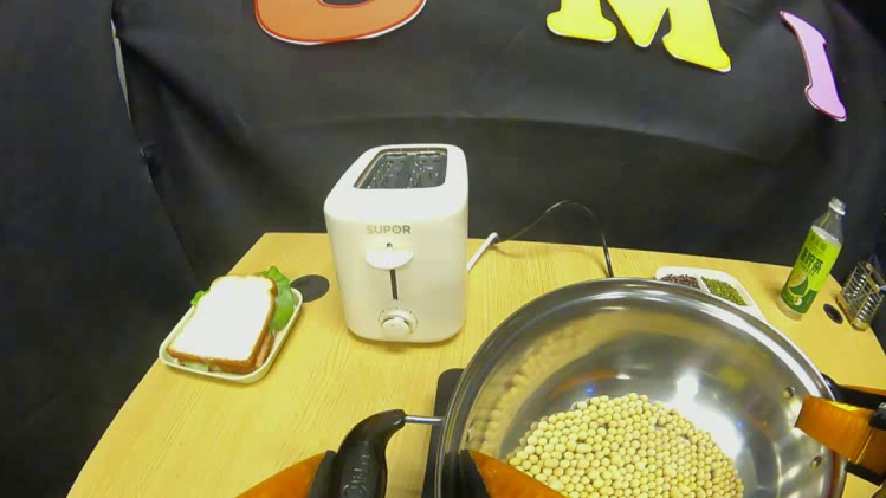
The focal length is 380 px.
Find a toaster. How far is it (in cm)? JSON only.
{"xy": [398, 241], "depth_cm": 27.6}
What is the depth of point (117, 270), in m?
0.50
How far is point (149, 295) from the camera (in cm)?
56.8
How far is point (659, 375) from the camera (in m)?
0.22
